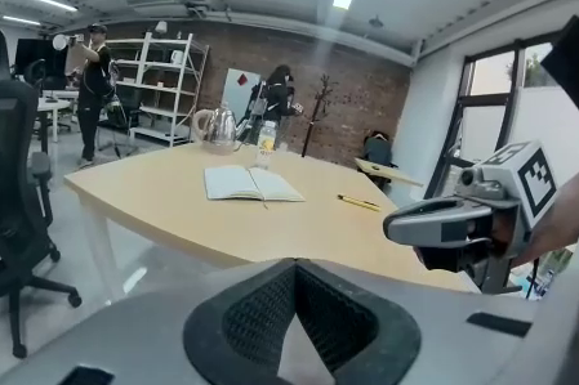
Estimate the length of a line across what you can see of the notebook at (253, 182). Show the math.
True span: about 26.6 cm
Edges: (205, 181), (289, 184)
Span in pixels = sqrt((289 - 205)^2 + (184 - 181)^2) = 84 px
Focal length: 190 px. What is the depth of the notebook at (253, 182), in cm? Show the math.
Distance = focal length * true span / span in pixels = 190 * 26.6 / 84 = 60.2 cm
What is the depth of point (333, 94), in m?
3.211
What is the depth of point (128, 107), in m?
2.262
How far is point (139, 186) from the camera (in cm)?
40.1
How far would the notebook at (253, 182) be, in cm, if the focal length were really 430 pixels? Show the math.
Distance = focal length * true span / span in pixels = 430 * 26.6 / 84 = 136.2 cm
